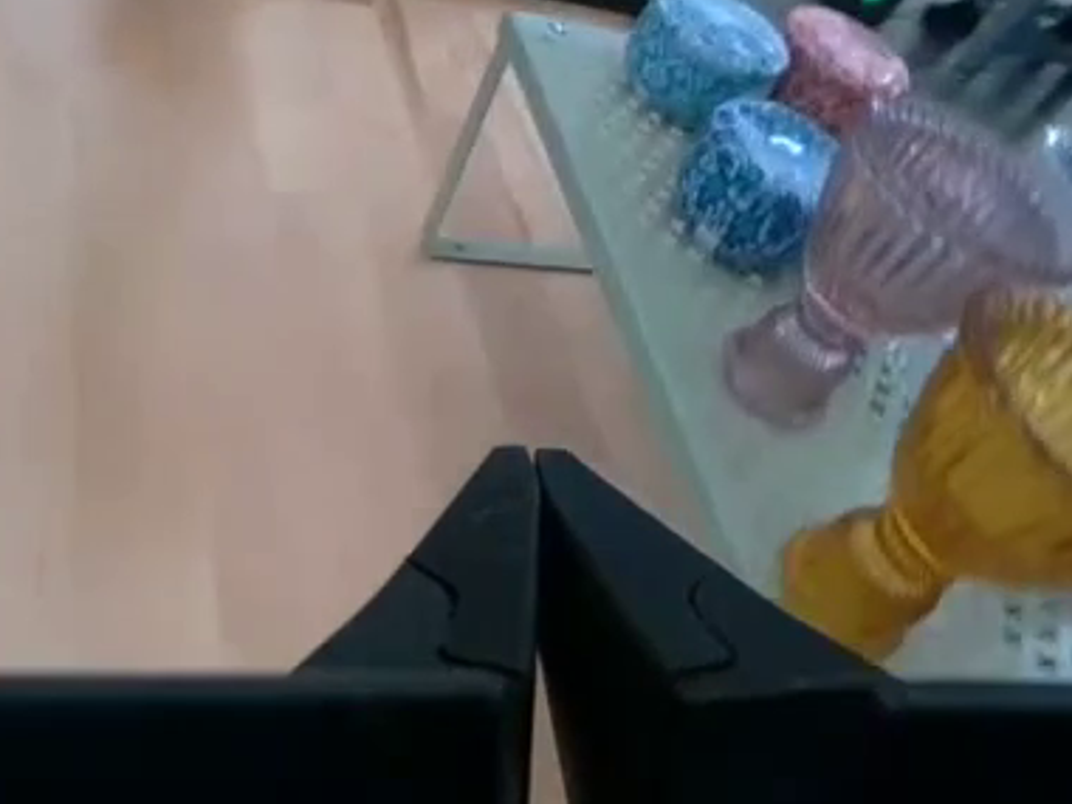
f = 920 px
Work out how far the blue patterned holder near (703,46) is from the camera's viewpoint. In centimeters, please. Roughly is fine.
36
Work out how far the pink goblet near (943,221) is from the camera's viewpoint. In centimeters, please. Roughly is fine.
23
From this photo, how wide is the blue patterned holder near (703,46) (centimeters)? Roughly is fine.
6
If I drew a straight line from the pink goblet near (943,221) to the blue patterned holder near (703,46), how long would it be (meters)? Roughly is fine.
0.16
